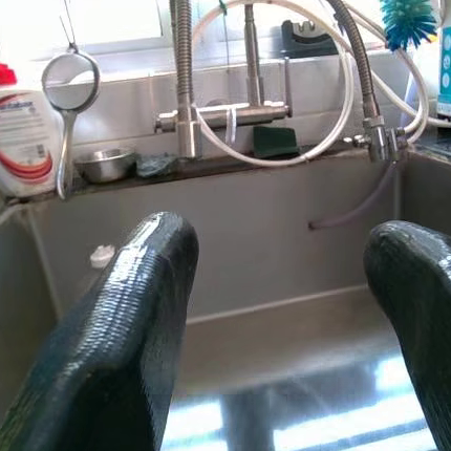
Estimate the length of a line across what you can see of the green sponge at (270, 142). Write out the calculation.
Real size ≈ 6.2 cm
Endpoints: (253, 142), (296, 142)
Size in pixels = 296 - 253 = 43 px
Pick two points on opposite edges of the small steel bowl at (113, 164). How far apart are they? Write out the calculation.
Real size ≈ 7.2 cm
Endpoints: (79, 170), (135, 161)
Size in pixels = sqrt((135 - 79)^2 + (170 - 161)^2) = 57 px
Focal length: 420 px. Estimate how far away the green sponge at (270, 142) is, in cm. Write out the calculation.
Depth = focal length * real size / size in pixels = 420 * 6.2 / 43 = 60.6 cm
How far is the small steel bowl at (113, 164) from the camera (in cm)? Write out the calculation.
Depth = focal length * real size / size in pixels = 420 * 7.2 / 57 = 53.1 cm
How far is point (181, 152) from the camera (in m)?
0.392
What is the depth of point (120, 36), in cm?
64.3
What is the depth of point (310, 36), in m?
0.640
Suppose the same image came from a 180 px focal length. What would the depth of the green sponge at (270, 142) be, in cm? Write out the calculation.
Depth = focal length * real size / size in pixels = 180 * 6.2 / 43 = 26.0 cm
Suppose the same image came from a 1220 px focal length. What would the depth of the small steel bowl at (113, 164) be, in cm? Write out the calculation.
Depth = focal length * real size / size in pixels = 1220 * 7.2 / 57 = 154.1 cm
